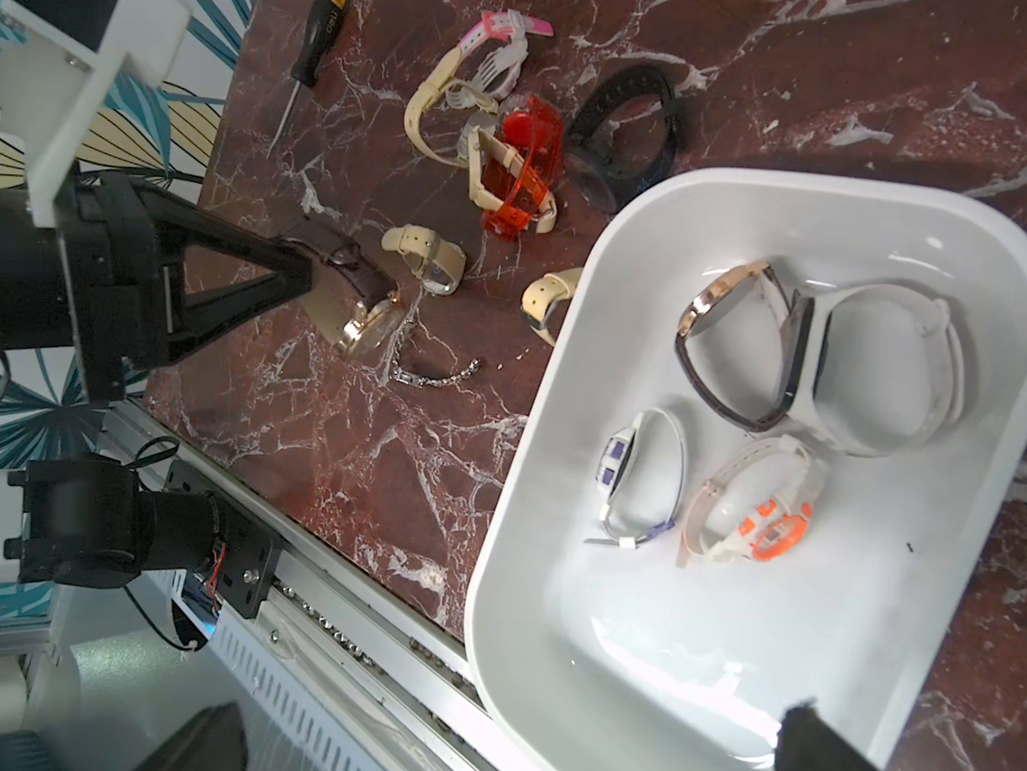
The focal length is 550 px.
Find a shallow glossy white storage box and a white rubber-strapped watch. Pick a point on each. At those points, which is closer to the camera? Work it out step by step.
Shallow glossy white storage box: pixel (645, 665), depth ≈ 27.5 cm
White rubber-strapped watch: pixel (775, 522), depth ≈ 22.4 cm
Comparison: 22.4 < 27.5
Answer: white rubber-strapped watch
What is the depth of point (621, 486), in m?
0.286
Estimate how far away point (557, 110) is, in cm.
33.0
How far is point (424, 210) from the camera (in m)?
0.418
